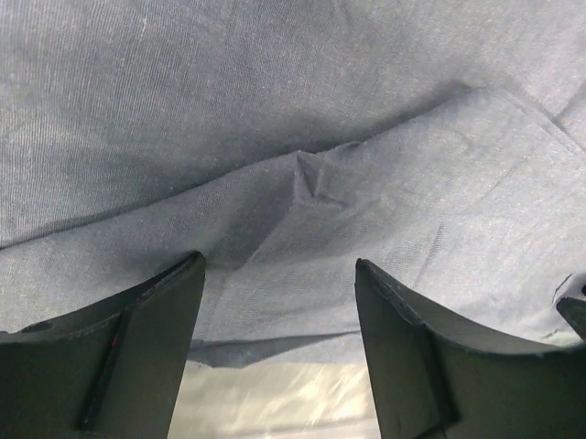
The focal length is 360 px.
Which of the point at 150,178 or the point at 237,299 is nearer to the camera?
the point at 150,178

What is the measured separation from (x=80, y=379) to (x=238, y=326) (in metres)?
0.124

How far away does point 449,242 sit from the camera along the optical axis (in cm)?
19.8

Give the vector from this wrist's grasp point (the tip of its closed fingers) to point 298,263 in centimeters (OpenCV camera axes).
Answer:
(0.9, 0.2, 2.1)

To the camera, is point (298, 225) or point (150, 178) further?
point (298, 225)

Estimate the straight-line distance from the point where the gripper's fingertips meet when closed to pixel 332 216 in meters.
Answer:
0.032

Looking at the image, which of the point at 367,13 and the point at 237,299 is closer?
the point at 367,13

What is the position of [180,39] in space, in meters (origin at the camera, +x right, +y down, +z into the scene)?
(-0.031, -0.051, 0.100)

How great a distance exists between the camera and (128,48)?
0.320 ft

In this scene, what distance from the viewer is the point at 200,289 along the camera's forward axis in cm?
14.7

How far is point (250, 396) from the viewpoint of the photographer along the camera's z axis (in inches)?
9.28

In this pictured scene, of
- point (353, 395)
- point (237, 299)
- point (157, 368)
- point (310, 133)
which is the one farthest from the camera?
point (353, 395)

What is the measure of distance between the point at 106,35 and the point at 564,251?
0.287 metres

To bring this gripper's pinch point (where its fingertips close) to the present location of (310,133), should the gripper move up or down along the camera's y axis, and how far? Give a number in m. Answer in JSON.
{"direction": "up", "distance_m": 0.050}

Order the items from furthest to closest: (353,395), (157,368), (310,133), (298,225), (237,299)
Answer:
(353,395)
(237,299)
(298,225)
(310,133)
(157,368)

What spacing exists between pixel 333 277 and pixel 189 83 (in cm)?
11.8

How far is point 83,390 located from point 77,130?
0.243 ft

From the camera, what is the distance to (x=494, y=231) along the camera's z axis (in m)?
0.207

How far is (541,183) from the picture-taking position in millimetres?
189

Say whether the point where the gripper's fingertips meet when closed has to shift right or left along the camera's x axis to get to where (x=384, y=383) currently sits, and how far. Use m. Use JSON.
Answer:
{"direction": "right", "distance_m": 0.033}

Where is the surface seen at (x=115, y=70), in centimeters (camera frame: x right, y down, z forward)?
(-4.9, -4.2, 10.0)

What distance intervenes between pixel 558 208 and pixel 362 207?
0.442ft

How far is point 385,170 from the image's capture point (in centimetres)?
14.8

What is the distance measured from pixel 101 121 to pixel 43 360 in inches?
2.91

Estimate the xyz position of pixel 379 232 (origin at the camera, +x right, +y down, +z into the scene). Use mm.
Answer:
(43, 5, 174)

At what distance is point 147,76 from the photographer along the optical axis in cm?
10.3

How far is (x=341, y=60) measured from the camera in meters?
0.119
